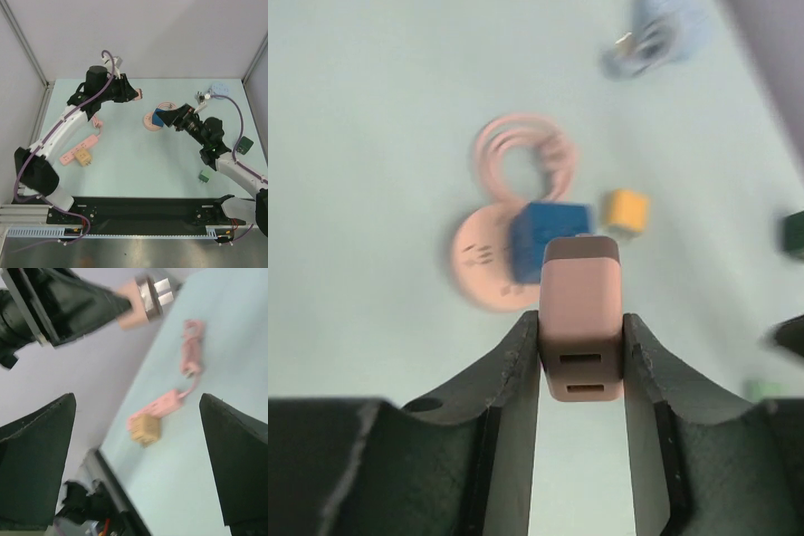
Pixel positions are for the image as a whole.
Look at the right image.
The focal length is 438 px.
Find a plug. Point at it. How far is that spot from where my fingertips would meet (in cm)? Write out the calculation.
Where the fingertips would meet: pixel (582, 323), depth ≈ 14.9 cm
Plug: pixel (583, 303), depth ≈ 13.2 cm
Ahead = object depth − fingertip depth = 13.2 − 14.9 = -1.7 cm
Right of the fingertips ≈ 0.1 cm
Down from the fingertips ≈ -0.8 cm
Distance = √(ahead² + right² + down²) = √((-1.7)² + 0.1² + (-0.8)²) = 1.9 cm
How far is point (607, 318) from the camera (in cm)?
12.9
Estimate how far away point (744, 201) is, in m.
0.612
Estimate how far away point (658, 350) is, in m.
0.107
